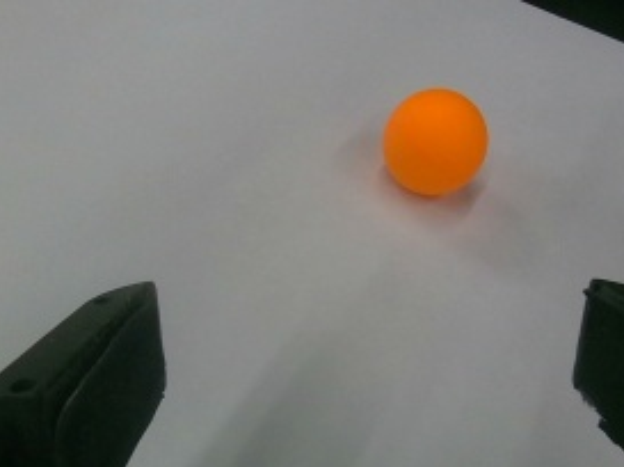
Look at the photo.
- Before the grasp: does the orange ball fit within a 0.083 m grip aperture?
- yes
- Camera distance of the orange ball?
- 0.177 m
